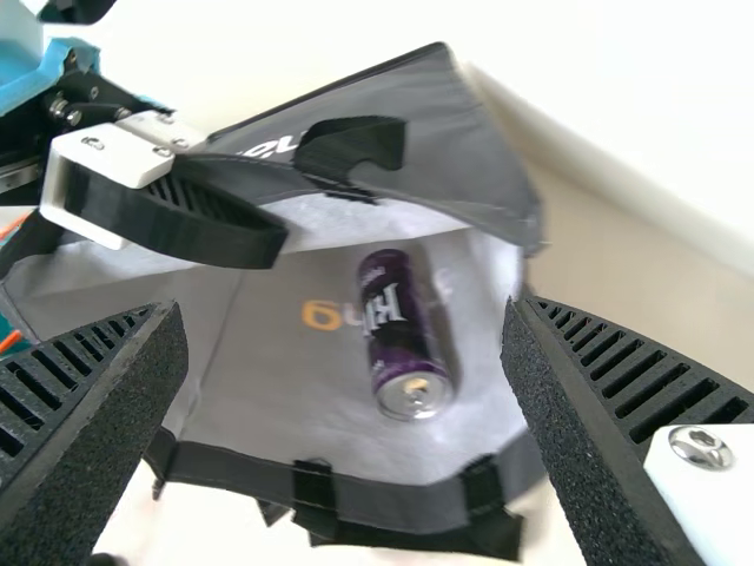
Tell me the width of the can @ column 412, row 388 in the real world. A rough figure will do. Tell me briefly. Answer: Roughly 5 cm.
